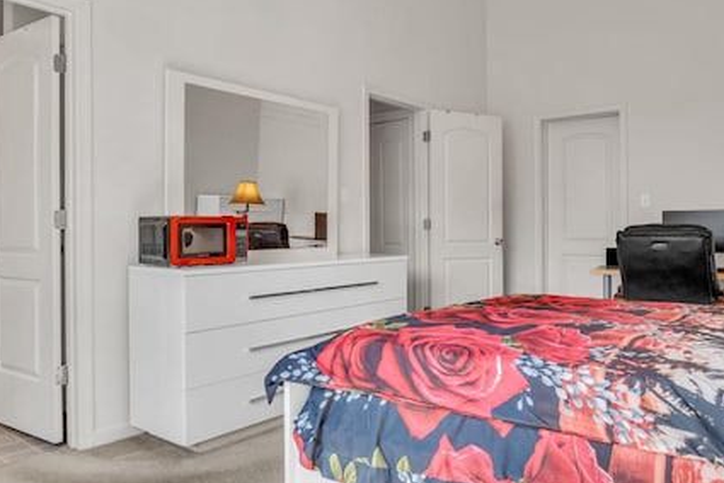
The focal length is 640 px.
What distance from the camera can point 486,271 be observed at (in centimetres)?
532

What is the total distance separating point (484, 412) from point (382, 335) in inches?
15.9

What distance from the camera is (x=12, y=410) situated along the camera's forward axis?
320 centimetres

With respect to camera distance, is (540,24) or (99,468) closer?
(99,468)

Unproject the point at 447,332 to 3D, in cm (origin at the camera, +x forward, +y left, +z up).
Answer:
(188, -25, -27)

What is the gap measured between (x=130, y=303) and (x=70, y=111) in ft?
3.03

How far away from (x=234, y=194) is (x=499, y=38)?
340 centimetres

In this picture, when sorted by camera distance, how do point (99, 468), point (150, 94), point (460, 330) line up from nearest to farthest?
1. point (460, 330)
2. point (99, 468)
3. point (150, 94)

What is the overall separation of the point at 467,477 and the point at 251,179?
2.31m

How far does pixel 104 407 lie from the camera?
9.83ft

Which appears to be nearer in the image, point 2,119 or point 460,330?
point 460,330

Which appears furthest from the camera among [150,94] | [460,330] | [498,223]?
[498,223]

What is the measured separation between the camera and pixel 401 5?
482cm

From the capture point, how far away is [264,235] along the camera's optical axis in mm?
3672

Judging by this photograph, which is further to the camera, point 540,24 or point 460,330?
point 540,24

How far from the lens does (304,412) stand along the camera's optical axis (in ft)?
6.58

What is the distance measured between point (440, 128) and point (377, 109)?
59 cm

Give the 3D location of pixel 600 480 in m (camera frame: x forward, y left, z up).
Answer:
(1.47, -0.55, -0.55)

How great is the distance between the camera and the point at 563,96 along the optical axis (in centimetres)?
542

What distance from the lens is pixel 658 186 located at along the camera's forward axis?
4.97m

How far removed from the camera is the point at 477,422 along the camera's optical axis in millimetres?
1663

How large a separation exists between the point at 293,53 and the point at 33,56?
148 centimetres

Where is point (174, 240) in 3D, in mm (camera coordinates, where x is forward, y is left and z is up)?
(2864, 838, 6)
